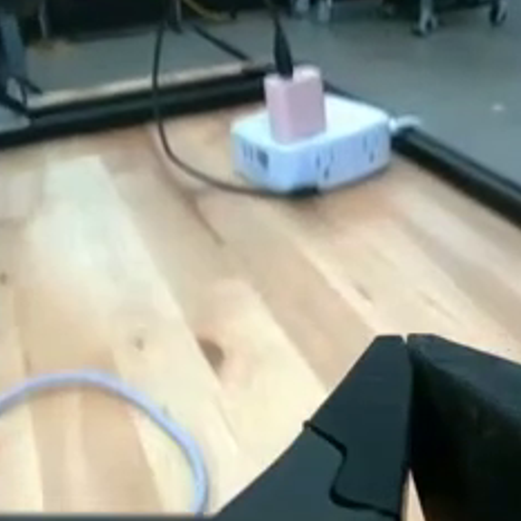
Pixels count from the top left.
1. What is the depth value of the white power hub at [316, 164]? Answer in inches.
21.5
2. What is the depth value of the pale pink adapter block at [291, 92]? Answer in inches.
21.0
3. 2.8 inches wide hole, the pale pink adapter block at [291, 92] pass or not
yes
